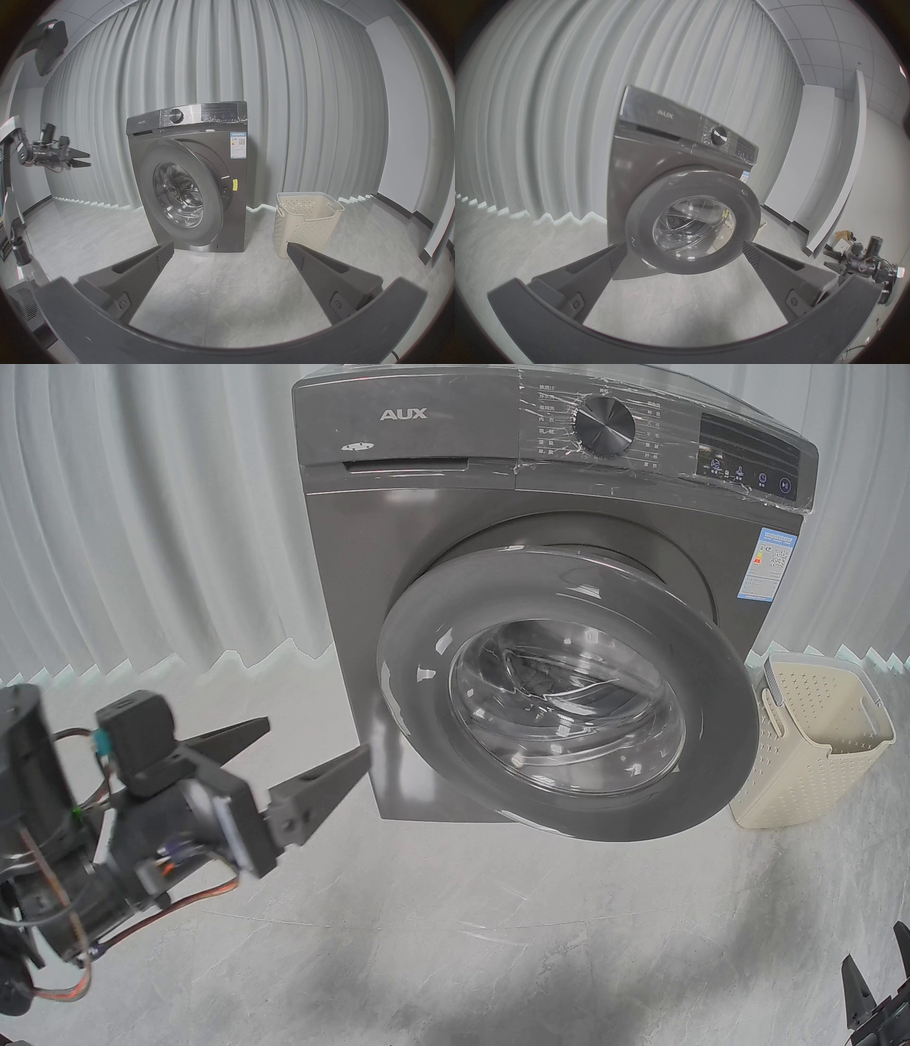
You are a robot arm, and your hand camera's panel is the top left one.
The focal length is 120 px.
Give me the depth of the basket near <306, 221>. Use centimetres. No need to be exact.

53

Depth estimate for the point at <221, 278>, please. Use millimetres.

566

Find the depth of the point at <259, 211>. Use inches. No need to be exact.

47

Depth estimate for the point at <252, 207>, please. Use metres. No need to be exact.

1.21

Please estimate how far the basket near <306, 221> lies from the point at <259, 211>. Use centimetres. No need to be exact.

68

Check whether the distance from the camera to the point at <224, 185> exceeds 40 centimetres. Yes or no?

yes

